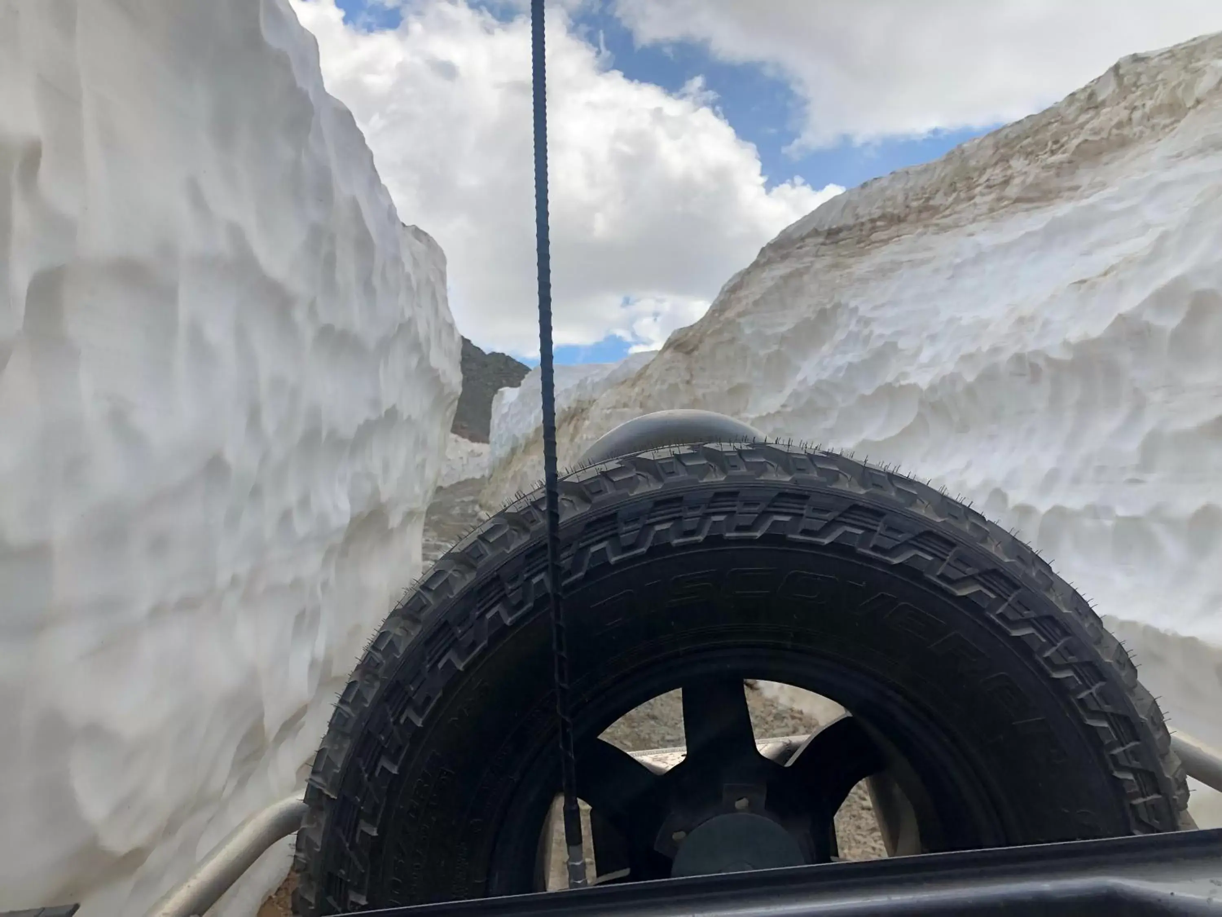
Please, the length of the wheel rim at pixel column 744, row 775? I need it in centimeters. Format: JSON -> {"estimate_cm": 41.0}
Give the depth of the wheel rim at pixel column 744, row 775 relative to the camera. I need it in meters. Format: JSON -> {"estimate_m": 0.932}
